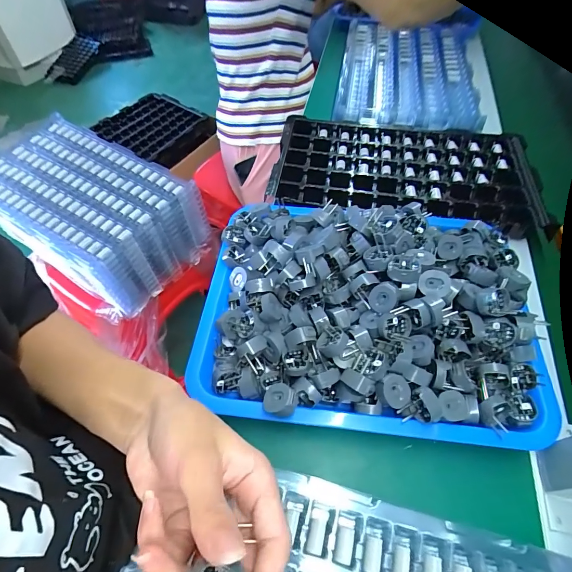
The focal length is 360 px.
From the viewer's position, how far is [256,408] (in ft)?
1.033

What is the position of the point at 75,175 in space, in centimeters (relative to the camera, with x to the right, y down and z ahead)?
(-38.8, -20.3, 66.1)

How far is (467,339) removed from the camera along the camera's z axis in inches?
12.92

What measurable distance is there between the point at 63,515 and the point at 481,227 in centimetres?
43.9

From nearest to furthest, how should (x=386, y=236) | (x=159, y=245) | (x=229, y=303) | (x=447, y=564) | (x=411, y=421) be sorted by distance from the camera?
(x=447, y=564) → (x=411, y=421) → (x=386, y=236) → (x=229, y=303) → (x=159, y=245)

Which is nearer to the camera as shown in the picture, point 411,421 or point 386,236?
point 411,421

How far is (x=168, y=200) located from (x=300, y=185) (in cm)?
27.3

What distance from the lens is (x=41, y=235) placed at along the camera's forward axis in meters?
0.590

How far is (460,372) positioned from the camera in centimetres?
31.4

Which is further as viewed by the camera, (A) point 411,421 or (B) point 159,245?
(B) point 159,245

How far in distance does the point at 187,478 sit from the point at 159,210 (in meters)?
0.519

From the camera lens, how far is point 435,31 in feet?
2.134

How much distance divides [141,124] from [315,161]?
917 millimetres

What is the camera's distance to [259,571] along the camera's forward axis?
0.175 meters

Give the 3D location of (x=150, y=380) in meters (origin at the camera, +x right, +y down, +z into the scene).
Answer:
(-0.099, 0.069, 0.262)

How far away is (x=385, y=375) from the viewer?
30.6 cm

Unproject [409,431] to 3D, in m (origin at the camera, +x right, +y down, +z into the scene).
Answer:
(0.104, 0.123, 0.302)

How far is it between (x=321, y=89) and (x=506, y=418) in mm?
651

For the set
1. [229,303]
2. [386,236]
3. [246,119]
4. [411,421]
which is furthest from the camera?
[246,119]

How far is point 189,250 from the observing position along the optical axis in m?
0.743

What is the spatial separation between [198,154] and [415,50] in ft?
2.027

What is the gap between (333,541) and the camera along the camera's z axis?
25.5 centimetres

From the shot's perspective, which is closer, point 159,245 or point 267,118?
point 159,245
